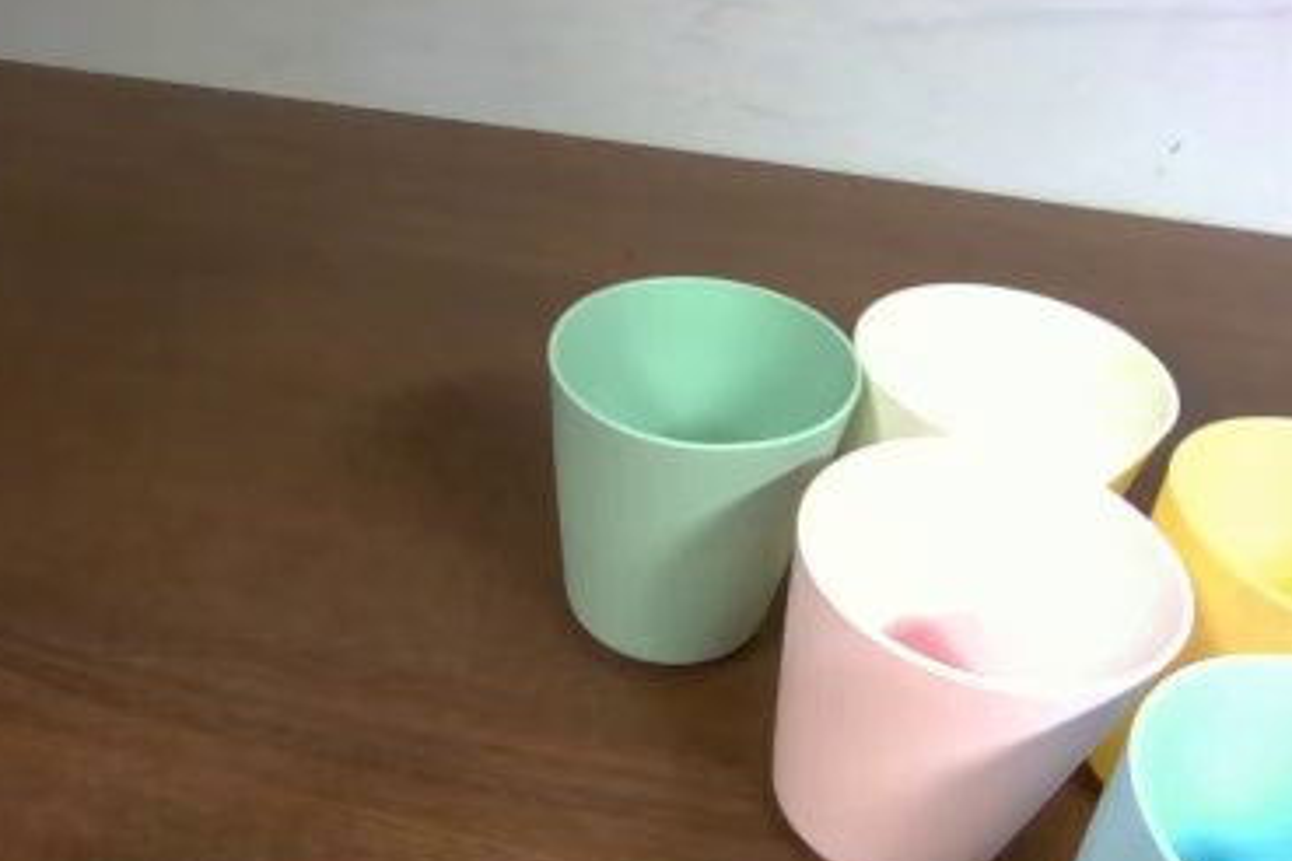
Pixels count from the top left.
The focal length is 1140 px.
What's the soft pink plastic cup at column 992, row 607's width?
About 98 mm across.

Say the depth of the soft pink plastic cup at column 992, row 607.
I'd say 270 mm.

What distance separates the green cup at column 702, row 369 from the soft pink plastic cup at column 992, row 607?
Somewhere around 100 mm.

